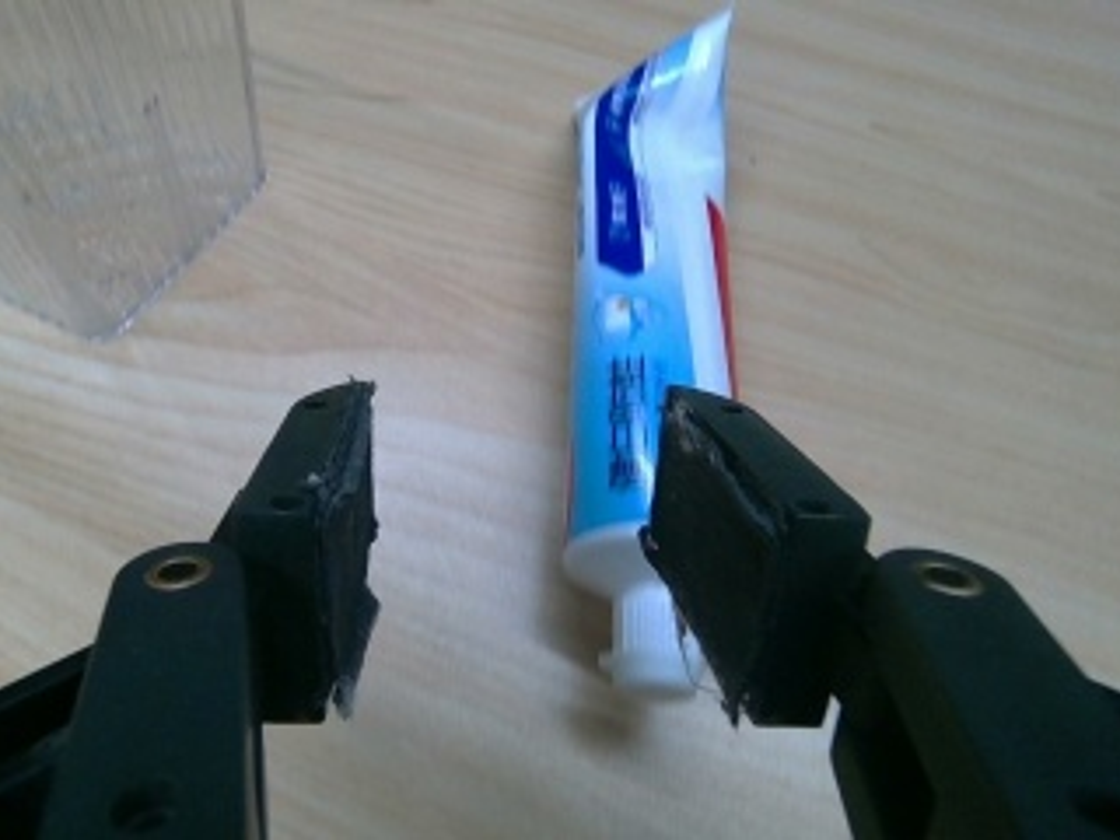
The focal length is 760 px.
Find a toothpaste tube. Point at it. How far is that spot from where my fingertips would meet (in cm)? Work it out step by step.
Where the fingertips would meet: pixel (513, 464), depth ≈ 11.2 cm
Toothpaste tube: pixel (652, 341), depth ≈ 16.5 cm
Forward = object depth - fingertip depth = 16.5 - 11.2 = 5.3 cm
Right of the fingertips ≈ 3.4 cm
Down from the fingertips ≈ -2.4 cm
Distance = sqrt(forward^2 + right^2 + down^2) = sqrt(5.3^2 + 3.4^2 + (-2.4)^2) = 6.7 cm
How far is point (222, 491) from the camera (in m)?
0.183
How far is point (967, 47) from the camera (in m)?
0.299
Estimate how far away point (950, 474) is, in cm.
19.4
